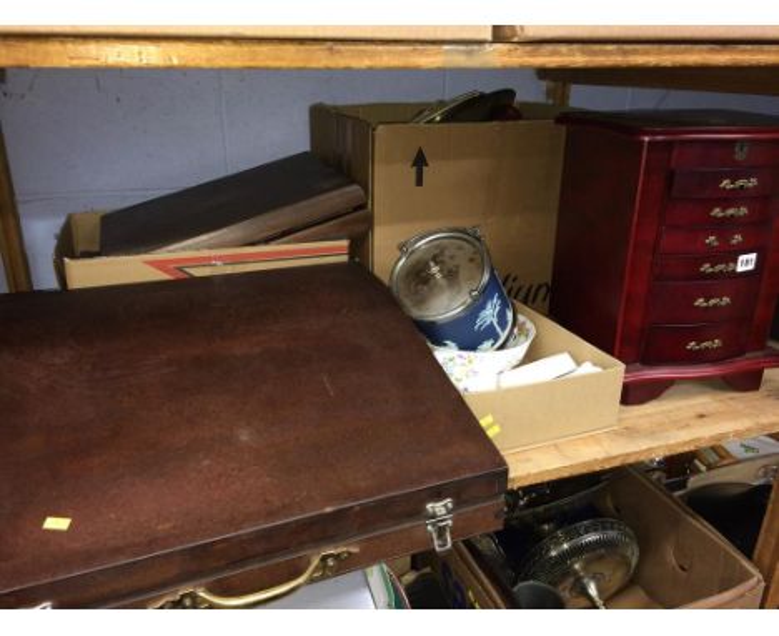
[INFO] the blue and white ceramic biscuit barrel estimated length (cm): 18
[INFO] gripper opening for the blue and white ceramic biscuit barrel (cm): 12
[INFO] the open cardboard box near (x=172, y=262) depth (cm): 122
